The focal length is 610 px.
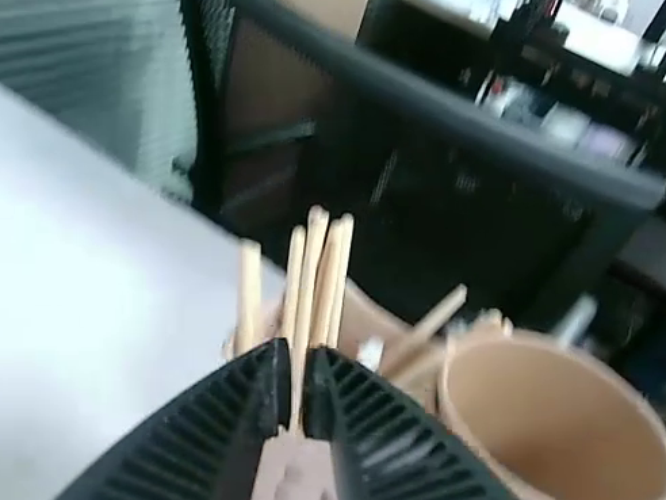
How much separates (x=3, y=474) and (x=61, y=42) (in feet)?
2.373

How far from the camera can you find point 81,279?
442mm

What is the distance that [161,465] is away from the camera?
9.1 centimetres

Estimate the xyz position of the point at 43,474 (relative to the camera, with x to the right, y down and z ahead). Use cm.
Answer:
(-15.6, 12.2, 32.8)

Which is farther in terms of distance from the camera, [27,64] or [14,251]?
[27,64]

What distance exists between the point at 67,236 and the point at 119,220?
0.045 m

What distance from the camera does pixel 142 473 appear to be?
89 mm

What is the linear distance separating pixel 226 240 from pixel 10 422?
8.87 inches

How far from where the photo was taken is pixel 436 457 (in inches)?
3.75

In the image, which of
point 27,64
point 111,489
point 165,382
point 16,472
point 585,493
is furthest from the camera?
point 27,64

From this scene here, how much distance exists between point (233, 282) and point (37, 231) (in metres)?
0.155

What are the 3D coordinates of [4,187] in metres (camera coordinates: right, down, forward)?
(-0.265, -0.050, 0.489)

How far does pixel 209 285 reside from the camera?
474 millimetres

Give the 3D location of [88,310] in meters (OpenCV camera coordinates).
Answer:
(-0.170, 0.042, 0.422)

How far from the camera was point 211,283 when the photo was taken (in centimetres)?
47.6

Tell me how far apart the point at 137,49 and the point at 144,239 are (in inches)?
24.83

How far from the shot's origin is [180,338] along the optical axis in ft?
1.403

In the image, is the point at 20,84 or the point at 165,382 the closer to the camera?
the point at 165,382

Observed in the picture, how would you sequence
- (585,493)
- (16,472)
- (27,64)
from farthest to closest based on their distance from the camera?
(27,64) → (16,472) → (585,493)

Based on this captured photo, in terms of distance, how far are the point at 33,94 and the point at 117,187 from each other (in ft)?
1.491

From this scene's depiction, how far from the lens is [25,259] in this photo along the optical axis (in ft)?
1.452

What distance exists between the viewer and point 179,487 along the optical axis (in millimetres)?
87
